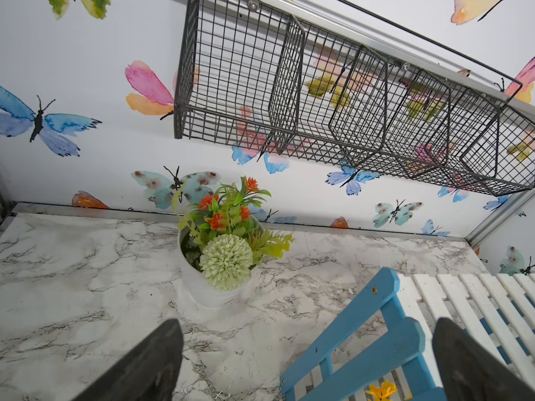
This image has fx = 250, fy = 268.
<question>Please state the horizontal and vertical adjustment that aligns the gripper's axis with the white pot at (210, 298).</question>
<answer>left by 139 mm, down by 228 mm</answer>
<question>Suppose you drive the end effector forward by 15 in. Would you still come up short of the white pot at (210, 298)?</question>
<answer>no</answer>
